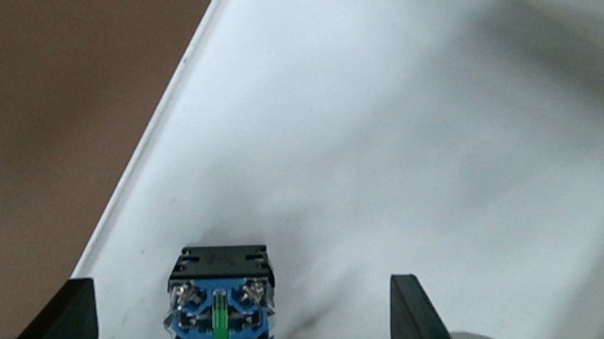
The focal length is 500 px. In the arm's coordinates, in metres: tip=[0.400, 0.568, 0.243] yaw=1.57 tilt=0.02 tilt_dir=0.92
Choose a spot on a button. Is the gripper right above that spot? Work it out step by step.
Button: at (223, 313)
Going straight down, the gripper lands at: (244, 260)
Error right in the image ≈ -0.008 m
Error up in the image ≈ -0.016 m
Image right, in the arm's axes = (cos(yaw), sin(yaw)) = (cos(1.57), sin(1.57)) = (0.001, 1.000)
Image up, in the arm's axes = (-sin(yaw), cos(yaw)) = (-1.000, 0.001)
Move = error right × image right + error up × image up = -0.008 × (0.001, 1.000) + (-0.016) × (-1.000, 0.001) = (0.016, -0.008) m
Target = tip + move = (0.400, 0.568) + (0.016, -0.008) = (0.416, 0.560) m
Length of the move = √(0.016² + (-0.008)²) = 0.018 m
Lined up (within 0.02 m)? 0.018 < 0.02, so yes
